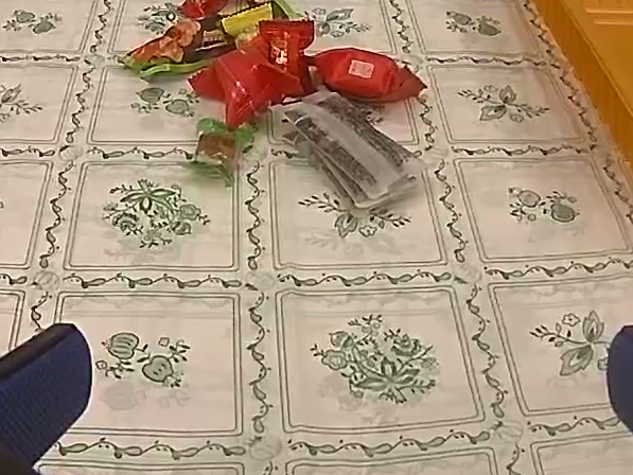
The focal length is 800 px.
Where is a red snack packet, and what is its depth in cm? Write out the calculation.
Location: (362, 74)
Endpoints: (311, 61), (422, 89)
Size in pixels = √((422 - 311)² + (89 - 61)²) = 114 px
Actual size ≈ 6.6 cm
Distance = focal length × actual size / size in pixels = 800 × 6.6 / 114 = 46.3 cm
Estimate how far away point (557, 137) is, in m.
0.455
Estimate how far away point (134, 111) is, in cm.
44.2
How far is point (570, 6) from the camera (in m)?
0.448
